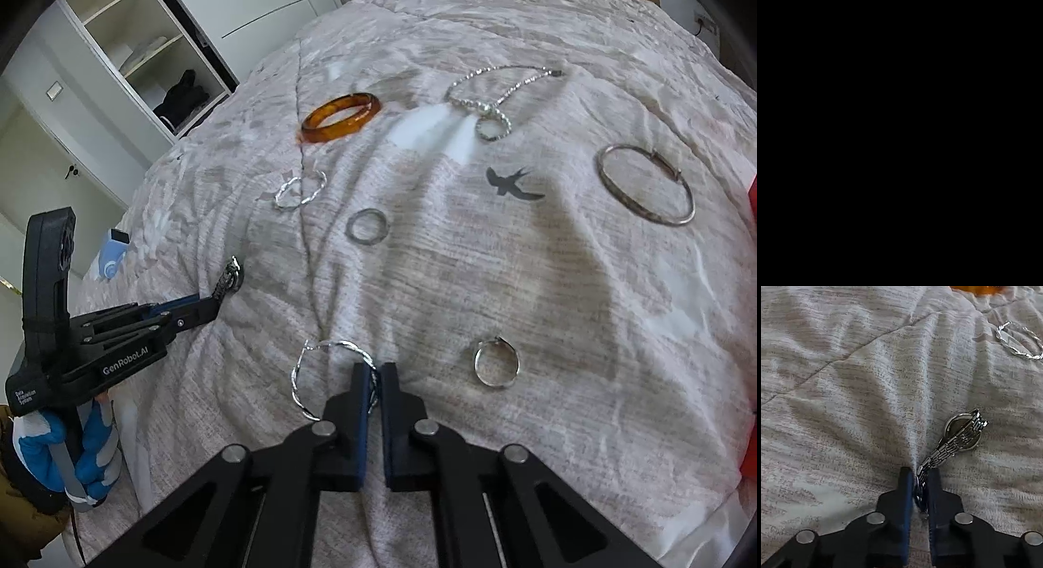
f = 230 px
Depth-wise, how much farther is the silver metal watch near 960,436 than point 930,546? (Unit: meters)
0.043
What is the Euclidean distance between point 978,424 and the silver metal watch near 960,436? (Unit: meters)
0.013
is point 971,313 nearer to camera compared to point 978,424
(Y/N)
N.
distance from the beige quilted bed near 804,357 to point 824,509? (Unit: meters)
0.089
